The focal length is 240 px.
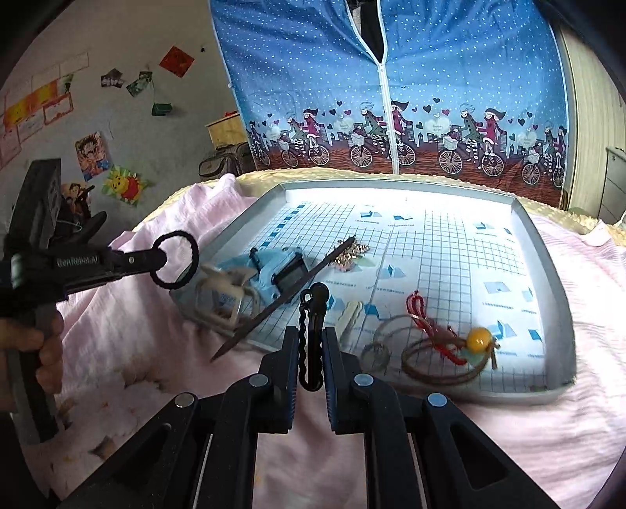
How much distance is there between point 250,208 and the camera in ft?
1.050

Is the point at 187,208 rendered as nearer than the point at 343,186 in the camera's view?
No

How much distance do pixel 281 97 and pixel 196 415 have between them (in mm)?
1154

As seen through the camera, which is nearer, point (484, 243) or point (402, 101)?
point (484, 243)

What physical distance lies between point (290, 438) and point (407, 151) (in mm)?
946

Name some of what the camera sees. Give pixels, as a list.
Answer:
- blanket (509, 431)
- tray (563, 325)
- hair clip (312, 332)

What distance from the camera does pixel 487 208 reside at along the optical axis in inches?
9.23

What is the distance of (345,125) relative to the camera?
0.825 meters

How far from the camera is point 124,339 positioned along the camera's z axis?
191 millimetres

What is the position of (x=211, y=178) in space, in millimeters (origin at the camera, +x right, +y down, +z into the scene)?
(-566, -547, 1237)

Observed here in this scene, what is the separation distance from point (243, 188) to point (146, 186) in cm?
186.2

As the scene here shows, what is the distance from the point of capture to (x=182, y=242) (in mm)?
311

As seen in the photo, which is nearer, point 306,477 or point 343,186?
point 306,477

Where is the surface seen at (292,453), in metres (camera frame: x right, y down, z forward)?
(-0.010, 0.106, 0.112)

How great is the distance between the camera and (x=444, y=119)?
2.010 ft

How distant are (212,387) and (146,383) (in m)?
0.075

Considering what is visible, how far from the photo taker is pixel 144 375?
0.170 meters

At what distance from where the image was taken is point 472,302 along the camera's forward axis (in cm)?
16.3
